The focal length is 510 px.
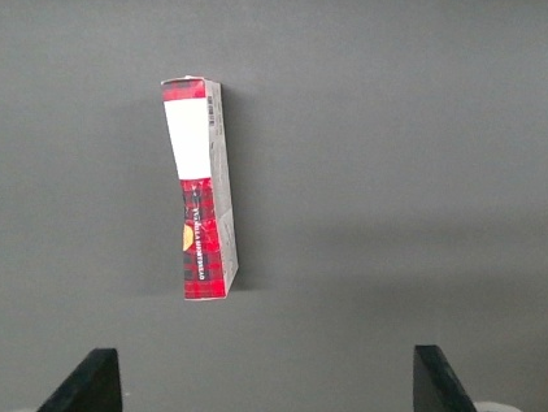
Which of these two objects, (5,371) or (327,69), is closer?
(327,69)

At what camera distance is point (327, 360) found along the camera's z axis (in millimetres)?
581

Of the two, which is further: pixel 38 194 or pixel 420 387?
pixel 38 194

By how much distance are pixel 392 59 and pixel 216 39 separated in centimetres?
18.2

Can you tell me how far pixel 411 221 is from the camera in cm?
54.0

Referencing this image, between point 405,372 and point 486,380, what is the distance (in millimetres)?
93

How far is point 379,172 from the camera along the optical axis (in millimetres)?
531

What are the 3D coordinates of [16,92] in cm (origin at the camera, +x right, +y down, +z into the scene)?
(-26.8, -11.8, 53.2)

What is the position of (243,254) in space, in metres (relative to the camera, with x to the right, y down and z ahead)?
(-0.033, 0.053, 0.567)

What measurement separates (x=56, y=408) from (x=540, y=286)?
21.91 inches

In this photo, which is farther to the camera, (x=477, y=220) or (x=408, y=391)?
(x=408, y=391)

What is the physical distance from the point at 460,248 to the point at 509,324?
0.108 metres

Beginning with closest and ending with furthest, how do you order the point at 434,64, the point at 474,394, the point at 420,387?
the point at 420,387
the point at 434,64
the point at 474,394

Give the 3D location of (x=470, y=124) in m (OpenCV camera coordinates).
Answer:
(0.206, -0.086, 0.515)

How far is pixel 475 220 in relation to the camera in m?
0.536

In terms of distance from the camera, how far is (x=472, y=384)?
23.39 inches

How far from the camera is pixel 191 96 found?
0.447 m

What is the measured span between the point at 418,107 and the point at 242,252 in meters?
0.248

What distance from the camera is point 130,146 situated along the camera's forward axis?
21.25 inches

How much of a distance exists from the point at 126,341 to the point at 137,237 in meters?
0.126

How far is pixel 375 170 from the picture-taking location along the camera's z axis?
531 mm

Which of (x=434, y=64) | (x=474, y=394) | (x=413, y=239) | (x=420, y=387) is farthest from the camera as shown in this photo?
(x=474, y=394)

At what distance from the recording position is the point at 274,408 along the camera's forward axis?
59.7 centimetres
